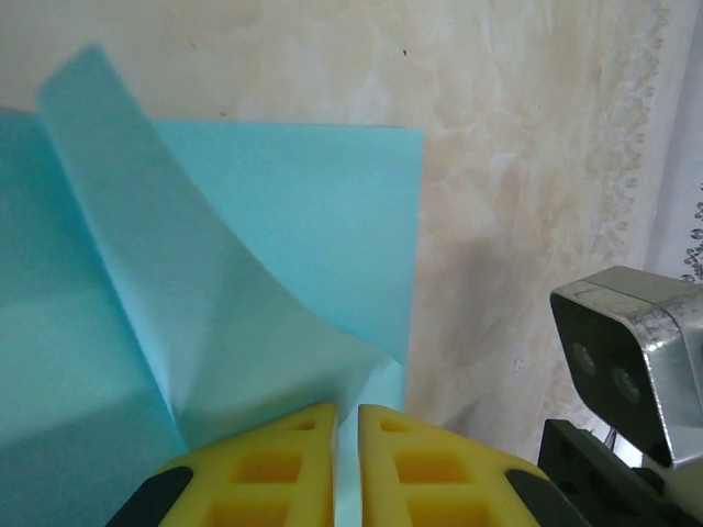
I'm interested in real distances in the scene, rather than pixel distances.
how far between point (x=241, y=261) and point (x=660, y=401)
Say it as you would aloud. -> Ten centimetres.
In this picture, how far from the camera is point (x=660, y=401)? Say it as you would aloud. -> Ten centimetres.
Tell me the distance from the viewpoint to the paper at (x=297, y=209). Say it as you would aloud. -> Eight centimetres.
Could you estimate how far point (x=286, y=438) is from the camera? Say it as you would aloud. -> Seven centimetres.
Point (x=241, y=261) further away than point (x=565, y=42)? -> Nope.
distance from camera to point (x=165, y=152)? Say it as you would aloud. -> Six centimetres.
